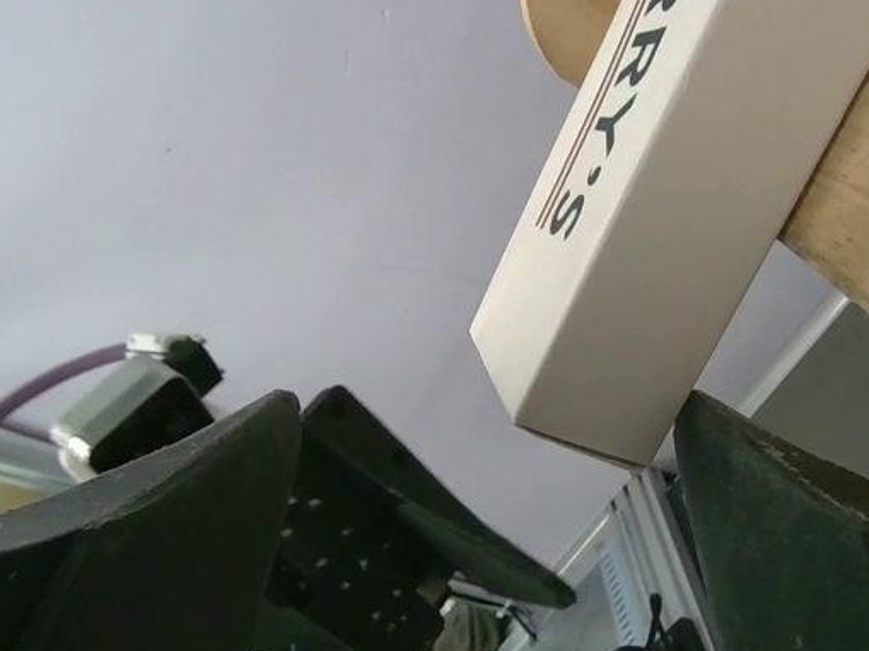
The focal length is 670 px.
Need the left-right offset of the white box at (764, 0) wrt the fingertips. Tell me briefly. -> Should be 4.9 centimetres right.
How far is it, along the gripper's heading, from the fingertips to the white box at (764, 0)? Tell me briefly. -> 3.5 centimetres from the fingertips.
